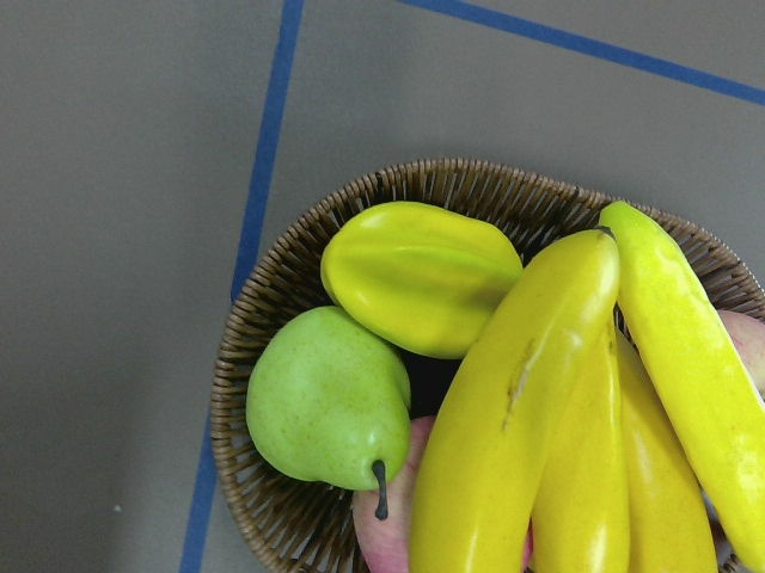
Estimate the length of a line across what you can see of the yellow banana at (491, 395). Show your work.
Real size ≈ 4.1 cm
Opposite edges: (452, 382), (558, 419)
Size in the image = sqrt((558 - 452)^2 + (419 - 382)^2) = 112 px
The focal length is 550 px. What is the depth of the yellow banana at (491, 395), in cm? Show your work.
Distance = focal length * real size / size in the image = 550 * 4.1 / 112 = 20.1 cm
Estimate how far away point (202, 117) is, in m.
0.280
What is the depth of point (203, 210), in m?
0.280
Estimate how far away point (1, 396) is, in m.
0.259
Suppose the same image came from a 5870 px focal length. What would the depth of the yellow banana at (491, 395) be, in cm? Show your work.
Distance = focal length * real size / size in the image = 5870 * 4.1 / 112 = 214.9 cm
